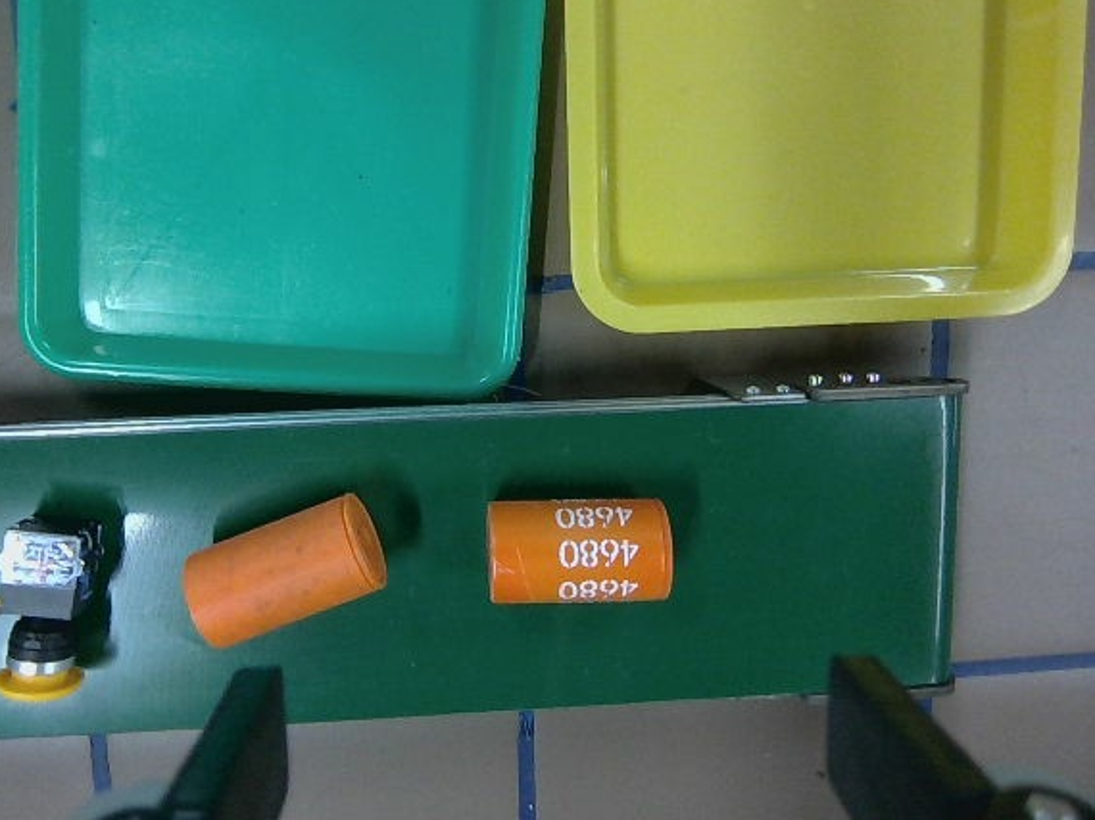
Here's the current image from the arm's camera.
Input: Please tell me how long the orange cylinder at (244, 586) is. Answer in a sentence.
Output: In the real world, the longest dimension of the orange cylinder at (244, 586) is about 8.8 cm.
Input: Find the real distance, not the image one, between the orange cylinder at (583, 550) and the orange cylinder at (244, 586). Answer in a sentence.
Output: Going straight from the orange cylinder at (583, 550) to the orange cylinder at (244, 586) covers 15.1 cm.
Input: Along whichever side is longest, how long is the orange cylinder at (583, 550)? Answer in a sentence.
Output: The estimate for the length of the orange cylinder at (583, 550) is 8.2 cm.
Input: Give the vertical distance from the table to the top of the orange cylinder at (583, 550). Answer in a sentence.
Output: Measured up from the table, the highest point of the orange cylinder at (583, 550) is at 9.7 cm.
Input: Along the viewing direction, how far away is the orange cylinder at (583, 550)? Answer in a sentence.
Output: Looking through the camera, the orange cylinder at (583, 550) is about 40.1 cm away.
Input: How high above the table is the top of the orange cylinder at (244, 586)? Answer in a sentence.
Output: Measured up from the table, the highest point of the orange cylinder at (244, 586) is at 9.7 cm.
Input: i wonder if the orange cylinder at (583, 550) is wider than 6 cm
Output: No.
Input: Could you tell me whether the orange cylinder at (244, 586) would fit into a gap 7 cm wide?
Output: Yes.
